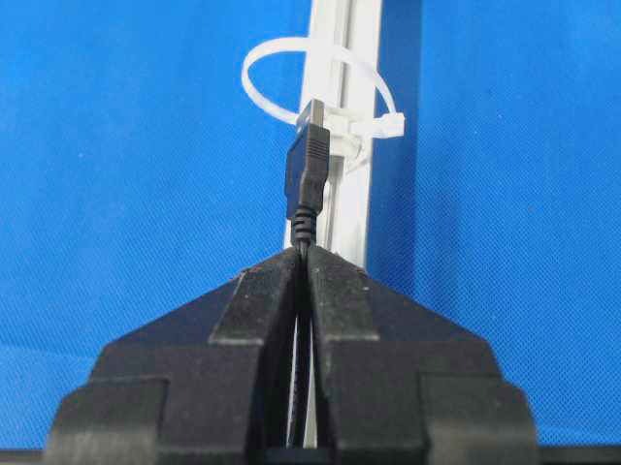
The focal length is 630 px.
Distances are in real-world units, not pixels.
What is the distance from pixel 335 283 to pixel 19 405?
0.158m

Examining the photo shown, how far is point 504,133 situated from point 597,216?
0.053 meters

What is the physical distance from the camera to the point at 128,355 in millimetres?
83

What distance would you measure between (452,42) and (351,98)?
0.083 m

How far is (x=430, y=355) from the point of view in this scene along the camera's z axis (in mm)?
85

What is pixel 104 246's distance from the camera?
9.73 inches

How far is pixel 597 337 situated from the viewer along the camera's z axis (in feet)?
0.800

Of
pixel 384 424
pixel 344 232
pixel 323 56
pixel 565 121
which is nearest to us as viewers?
pixel 384 424

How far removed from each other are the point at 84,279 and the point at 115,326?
23 millimetres

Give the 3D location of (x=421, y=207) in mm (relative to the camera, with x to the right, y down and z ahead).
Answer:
(48, -14, 262)

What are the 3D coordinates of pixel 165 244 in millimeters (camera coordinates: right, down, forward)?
(-56, 1, 249)

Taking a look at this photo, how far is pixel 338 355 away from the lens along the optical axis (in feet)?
0.272

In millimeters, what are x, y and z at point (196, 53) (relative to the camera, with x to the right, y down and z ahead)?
(-50, -86, 287)

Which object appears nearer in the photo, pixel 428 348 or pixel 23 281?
pixel 428 348

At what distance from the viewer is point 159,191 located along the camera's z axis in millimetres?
258

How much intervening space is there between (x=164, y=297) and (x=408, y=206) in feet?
0.345

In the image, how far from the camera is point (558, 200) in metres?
0.267

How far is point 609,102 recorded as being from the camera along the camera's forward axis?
0.950 ft

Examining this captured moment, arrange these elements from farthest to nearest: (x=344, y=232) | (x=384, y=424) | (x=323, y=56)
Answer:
(x=323, y=56) > (x=344, y=232) > (x=384, y=424)

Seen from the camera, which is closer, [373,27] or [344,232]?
[344,232]

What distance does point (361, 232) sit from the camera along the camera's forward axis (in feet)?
0.738

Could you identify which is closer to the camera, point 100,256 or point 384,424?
point 384,424

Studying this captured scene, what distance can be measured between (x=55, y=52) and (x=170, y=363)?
0.807 ft
